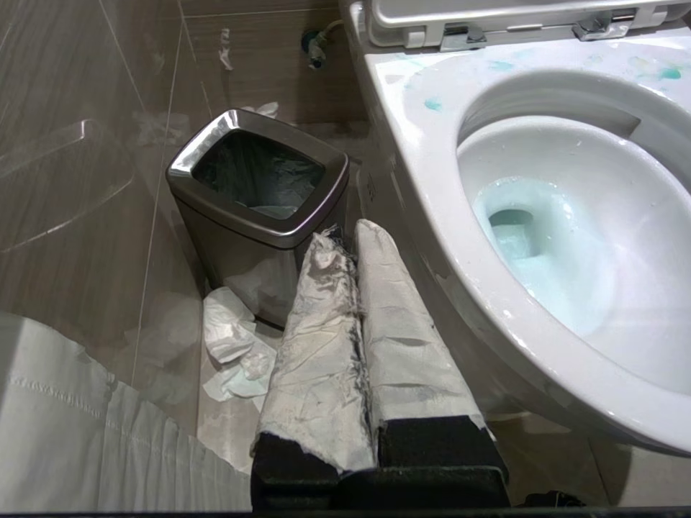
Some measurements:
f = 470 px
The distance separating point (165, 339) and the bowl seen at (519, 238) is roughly 495 millimetres.
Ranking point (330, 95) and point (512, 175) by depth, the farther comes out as point (330, 95).
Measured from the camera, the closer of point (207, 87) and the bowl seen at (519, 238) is the bowl seen at (519, 238).
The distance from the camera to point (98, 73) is 462 millimetres.
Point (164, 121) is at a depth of 711 millimetres.
